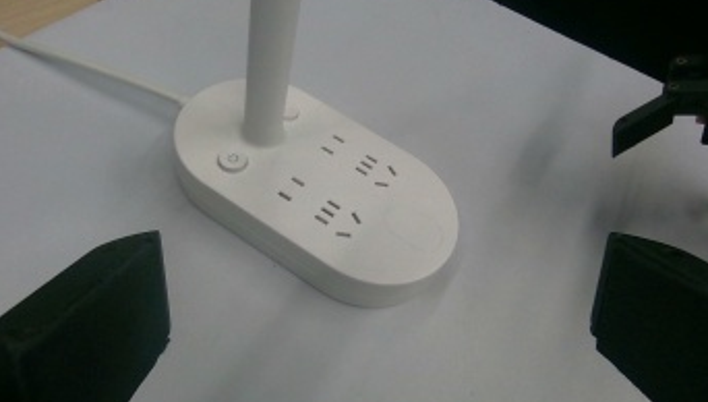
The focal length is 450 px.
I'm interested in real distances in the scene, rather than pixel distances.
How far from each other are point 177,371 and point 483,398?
157 millimetres

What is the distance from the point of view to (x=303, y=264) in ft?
0.78

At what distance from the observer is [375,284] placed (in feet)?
0.74

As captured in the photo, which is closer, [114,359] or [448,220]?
[114,359]

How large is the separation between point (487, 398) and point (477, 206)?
0.418ft

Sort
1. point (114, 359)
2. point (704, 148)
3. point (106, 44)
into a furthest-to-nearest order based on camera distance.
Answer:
point (704, 148) → point (106, 44) → point (114, 359)

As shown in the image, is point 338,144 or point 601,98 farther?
point 601,98

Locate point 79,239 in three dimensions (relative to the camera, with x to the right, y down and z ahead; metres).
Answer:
(-0.148, 0.021, 0.235)

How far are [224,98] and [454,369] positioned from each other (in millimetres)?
208

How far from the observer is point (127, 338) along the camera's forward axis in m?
0.07

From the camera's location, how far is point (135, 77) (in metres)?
0.29

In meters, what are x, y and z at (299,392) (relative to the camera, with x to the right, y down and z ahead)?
(-0.027, 0.094, 0.217)

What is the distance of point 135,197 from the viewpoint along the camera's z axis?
257 mm

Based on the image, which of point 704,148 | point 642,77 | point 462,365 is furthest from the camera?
point 642,77

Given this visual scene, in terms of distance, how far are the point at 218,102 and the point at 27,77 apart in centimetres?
13.6

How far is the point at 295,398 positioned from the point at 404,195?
4.93 inches

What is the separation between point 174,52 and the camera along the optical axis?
1.095 ft

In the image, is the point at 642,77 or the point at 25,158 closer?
the point at 25,158

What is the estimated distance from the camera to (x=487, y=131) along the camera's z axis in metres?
0.36

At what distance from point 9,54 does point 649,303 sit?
1.243ft

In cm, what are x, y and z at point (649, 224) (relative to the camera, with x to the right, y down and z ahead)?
(21.9, 1.8, 34.1)

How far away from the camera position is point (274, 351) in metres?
0.23

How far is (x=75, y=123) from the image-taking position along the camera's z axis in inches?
10.93
